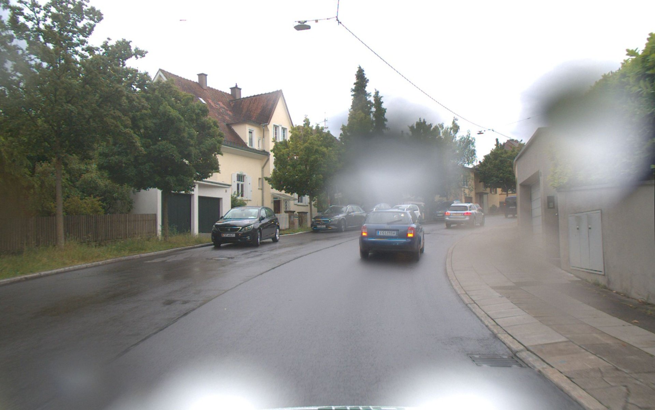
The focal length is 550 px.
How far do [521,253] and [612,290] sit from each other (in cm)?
715

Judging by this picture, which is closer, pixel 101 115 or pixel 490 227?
pixel 101 115

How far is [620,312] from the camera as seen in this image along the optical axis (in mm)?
7376

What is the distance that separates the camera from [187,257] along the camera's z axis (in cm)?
1682

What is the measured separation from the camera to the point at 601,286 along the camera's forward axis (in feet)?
31.2

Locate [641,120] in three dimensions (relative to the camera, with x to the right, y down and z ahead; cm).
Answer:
(405, -101, 723)

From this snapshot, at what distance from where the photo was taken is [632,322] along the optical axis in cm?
682

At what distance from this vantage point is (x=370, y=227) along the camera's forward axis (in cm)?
1497

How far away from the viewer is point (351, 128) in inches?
1628

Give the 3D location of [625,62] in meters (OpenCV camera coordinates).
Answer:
(4.65, -2.11, 8.75)

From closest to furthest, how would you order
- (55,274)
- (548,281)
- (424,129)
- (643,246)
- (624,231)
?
1. (643,246)
2. (624,231)
3. (548,281)
4. (55,274)
5. (424,129)

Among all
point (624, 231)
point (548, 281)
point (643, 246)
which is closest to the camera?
point (643, 246)

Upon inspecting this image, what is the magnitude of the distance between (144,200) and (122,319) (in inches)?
786

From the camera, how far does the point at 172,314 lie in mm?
7893

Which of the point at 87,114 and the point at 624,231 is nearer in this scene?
the point at 624,231

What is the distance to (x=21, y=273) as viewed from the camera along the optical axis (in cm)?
1244

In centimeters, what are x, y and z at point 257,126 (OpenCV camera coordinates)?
(-546, -520, 4013)

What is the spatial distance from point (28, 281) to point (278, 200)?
29197 mm

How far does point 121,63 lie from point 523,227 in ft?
44.6

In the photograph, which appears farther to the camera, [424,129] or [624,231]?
[424,129]

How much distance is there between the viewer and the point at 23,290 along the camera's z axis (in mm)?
10622

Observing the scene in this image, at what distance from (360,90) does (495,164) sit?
2476cm

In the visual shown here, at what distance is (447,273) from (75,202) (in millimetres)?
15334
